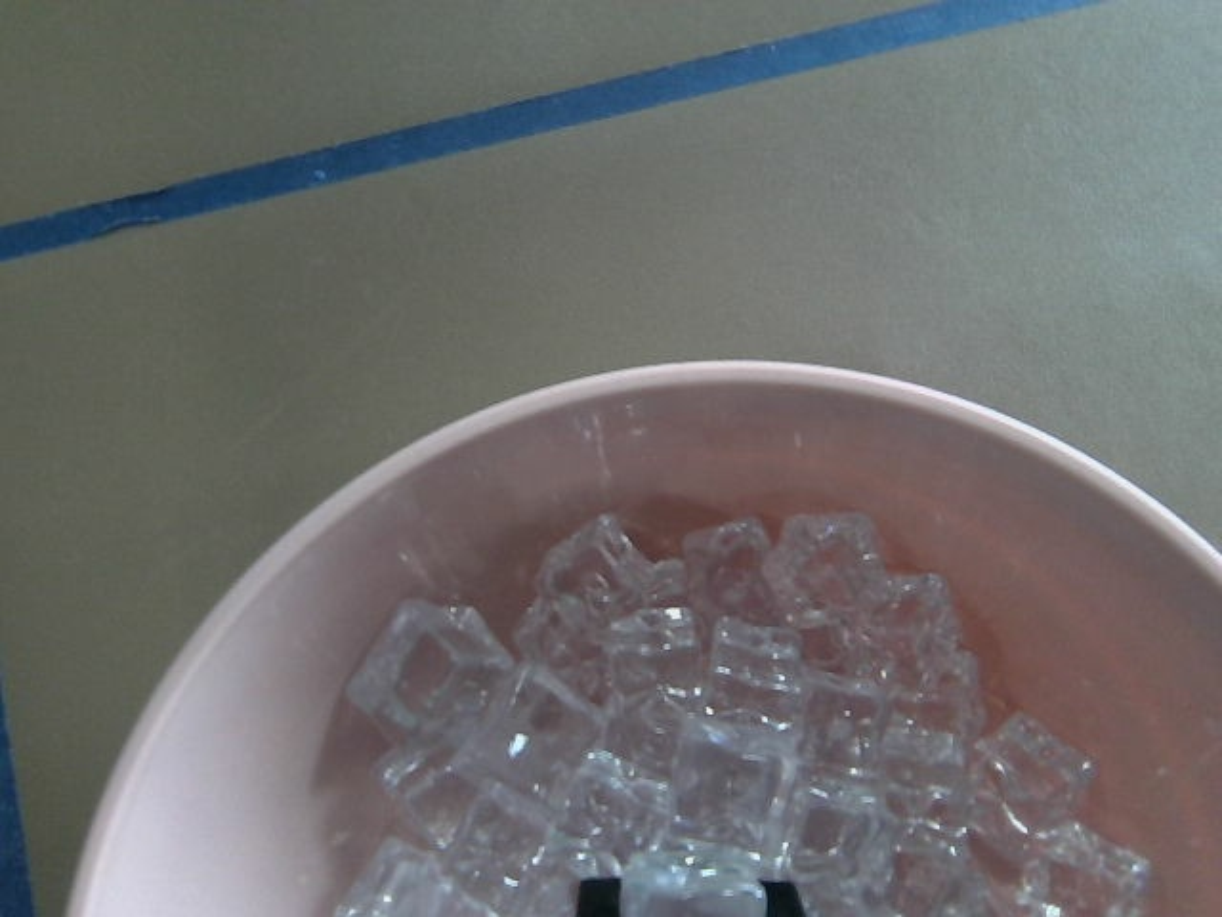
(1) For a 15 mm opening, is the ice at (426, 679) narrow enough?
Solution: No.
